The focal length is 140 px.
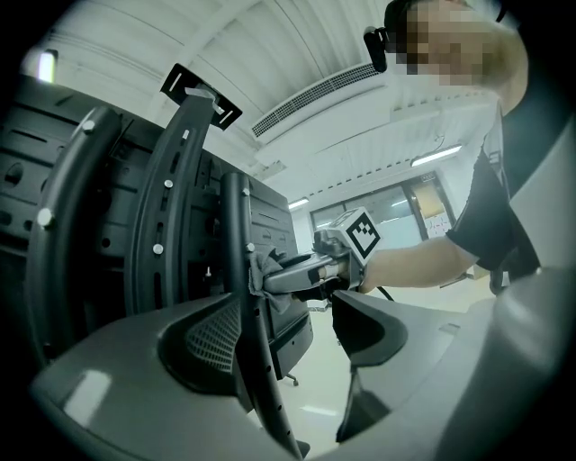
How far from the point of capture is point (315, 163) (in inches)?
92.26

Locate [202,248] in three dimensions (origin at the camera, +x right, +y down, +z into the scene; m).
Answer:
(-0.124, 0.031, 0.181)

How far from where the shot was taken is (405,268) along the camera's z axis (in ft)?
0.593

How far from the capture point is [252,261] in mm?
177

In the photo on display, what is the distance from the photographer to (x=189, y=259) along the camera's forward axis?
0.156 m

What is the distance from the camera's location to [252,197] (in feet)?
1.507

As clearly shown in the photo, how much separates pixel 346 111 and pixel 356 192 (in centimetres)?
254.9

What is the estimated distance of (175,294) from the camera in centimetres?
12.5

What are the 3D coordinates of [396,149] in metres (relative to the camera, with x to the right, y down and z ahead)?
(2.161, -1.532, 2.049)

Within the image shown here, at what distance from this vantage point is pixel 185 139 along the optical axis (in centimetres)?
18.2

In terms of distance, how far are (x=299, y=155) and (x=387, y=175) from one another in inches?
99.52

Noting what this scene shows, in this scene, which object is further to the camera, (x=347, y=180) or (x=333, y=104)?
(x=347, y=180)

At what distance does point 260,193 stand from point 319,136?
1321mm

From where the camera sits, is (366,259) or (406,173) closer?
(366,259)

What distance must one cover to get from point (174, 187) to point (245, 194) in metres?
0.108

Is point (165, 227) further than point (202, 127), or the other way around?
point (202, 127)

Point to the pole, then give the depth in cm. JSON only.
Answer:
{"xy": [236, 235], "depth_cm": 19.0}

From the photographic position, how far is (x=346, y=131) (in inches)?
51.89
